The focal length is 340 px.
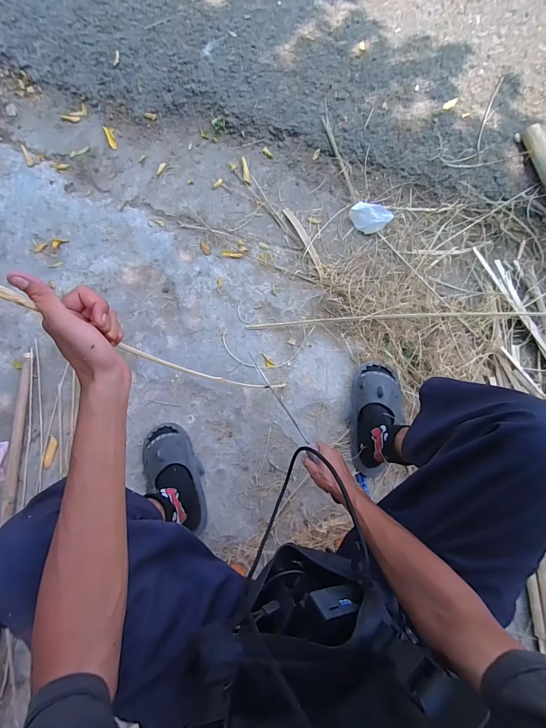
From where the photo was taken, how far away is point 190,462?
871 millimetres

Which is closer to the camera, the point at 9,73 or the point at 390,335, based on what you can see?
the point at 390,335

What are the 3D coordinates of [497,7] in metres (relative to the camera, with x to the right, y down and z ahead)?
(0.827, -1.312, 1.244)

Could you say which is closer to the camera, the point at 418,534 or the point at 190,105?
the point at 418,534

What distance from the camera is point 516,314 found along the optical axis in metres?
0.97

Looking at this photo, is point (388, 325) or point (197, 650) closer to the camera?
point (197, 650)

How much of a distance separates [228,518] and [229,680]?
0.57 m

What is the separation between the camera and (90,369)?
0.34m

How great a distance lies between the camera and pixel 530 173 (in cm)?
105.0

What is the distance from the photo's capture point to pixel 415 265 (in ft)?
3.41

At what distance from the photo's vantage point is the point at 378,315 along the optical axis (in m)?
0.95

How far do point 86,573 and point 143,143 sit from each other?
1.37 meters

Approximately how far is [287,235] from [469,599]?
3.318 feet

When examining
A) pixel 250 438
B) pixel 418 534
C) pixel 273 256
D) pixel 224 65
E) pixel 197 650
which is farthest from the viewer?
pixel 224 65

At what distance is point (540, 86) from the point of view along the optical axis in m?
1.13

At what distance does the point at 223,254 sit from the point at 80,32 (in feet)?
3.57

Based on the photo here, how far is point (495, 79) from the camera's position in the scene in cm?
114.9

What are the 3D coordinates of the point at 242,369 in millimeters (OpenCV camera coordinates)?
(-89, 17, 979)

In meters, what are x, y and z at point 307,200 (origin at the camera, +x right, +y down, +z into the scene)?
(0.117, -0.554, 1.142)

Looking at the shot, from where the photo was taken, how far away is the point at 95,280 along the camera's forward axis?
1088 millimetres

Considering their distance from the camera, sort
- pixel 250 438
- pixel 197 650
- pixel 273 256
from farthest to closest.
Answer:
pixel 273 256 > pixel 250 438 > pixel 197 650

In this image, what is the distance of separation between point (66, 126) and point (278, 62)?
32.34 inches

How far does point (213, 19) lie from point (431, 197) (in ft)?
3.48
